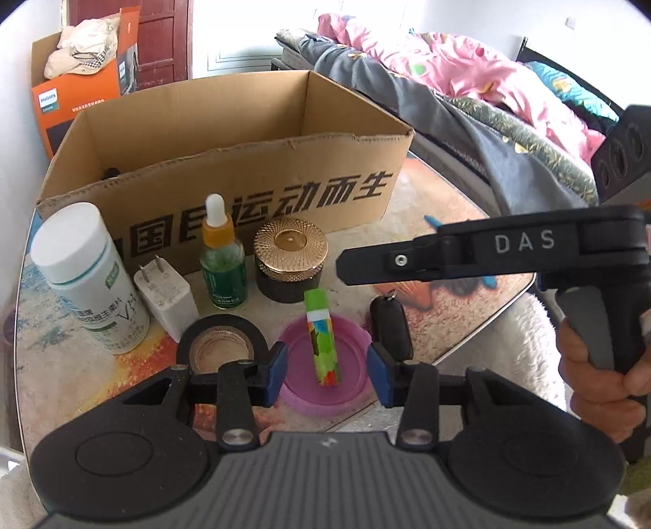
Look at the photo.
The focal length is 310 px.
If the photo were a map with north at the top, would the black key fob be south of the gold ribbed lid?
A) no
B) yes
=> B
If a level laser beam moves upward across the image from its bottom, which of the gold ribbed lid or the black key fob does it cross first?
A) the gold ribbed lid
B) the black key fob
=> B
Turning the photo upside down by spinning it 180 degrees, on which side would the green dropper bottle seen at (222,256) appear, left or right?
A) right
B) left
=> A
